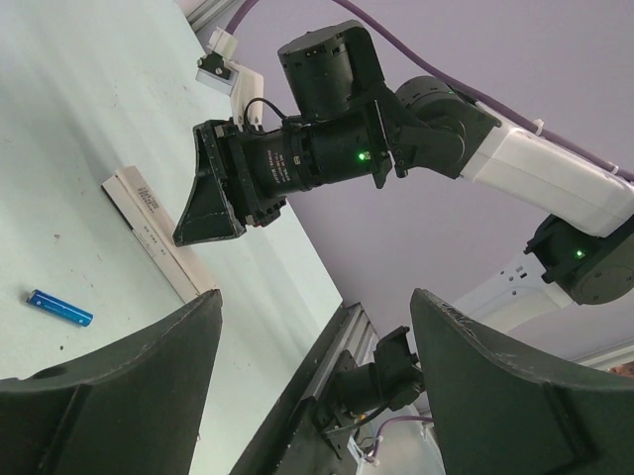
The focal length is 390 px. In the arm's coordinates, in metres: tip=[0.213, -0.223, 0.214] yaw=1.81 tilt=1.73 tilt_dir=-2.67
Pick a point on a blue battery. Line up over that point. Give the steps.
Blue battery: at (38, 299)
Spot straight below the gripper: (7, 449)
Error right in the image ≈ -0.040 m, after correcting for the viewing angle (in raw pixels, the point is right of the landing spot)
Error up in the image ≈ 0.083 m
Image right, in the arm's axes = (cos(yaw), sin(yaw)) = (cos(1.81), sin(1.81)) = (-0.237, 0.972)
Image up, in the arm's axes = (-sin(yaw), cos(yaw)) = (-0.972, -0.237)
Move = error right × image right + error up × image up = -0.040 × (-0.237, 0.972) + 0.083 × (-0.972, -0.237) = (-0.071, -0.059) m
New position = tip + move = (0.213, -0.223) + (-0.071, -0.059) = (0.142, -0.282) m
Distance to move = √((-0.071)² + (-0.059)²) = 0.092 m
Lined up to begin with (within 0.02 m)? 0.092 ≥ 0.02, so no
